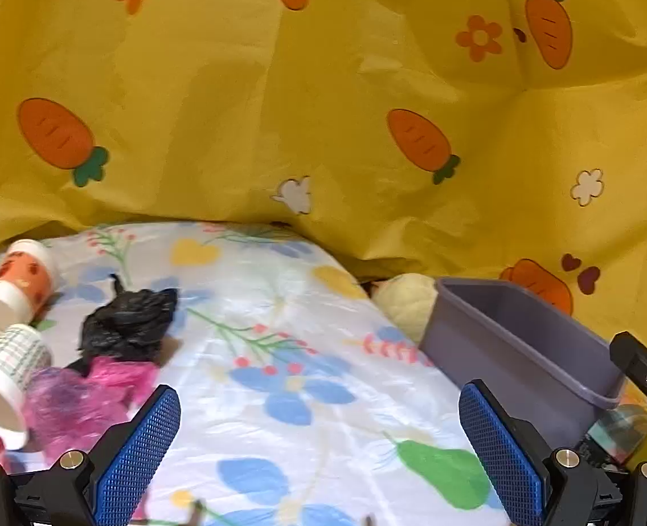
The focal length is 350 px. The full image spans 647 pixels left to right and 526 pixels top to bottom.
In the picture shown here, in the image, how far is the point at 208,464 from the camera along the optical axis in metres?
0.19

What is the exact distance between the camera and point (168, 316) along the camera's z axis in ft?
0.82

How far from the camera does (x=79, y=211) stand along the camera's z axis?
1.345 feet

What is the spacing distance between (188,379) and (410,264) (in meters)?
0.48

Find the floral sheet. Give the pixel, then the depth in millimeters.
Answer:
(324,339), 336 millimeters

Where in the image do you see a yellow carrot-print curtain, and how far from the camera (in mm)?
(324, 72), 425 mm

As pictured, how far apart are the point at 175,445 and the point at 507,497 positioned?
0.21 m

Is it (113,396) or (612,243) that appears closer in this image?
(113,396)

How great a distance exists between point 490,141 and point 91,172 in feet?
2.17

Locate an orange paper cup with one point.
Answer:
(20, 282)

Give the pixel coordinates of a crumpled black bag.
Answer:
(131,322)

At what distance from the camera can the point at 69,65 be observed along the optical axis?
0.31 metres

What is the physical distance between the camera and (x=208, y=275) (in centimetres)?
38.3

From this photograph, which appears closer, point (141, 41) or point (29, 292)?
point (29, 292)

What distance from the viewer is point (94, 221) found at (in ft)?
1.39

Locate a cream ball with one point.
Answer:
(407, 300)

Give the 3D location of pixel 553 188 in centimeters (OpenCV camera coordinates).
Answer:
(39.5, -13.6, 49.4)

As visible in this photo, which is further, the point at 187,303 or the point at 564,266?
the point at 564,266

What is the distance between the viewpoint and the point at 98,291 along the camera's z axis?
32.5cm

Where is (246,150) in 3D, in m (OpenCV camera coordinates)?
(-0.092, -0.137, 0.398)

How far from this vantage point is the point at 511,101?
1.736 feet

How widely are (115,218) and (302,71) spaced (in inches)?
12.71

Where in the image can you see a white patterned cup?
(3,385)
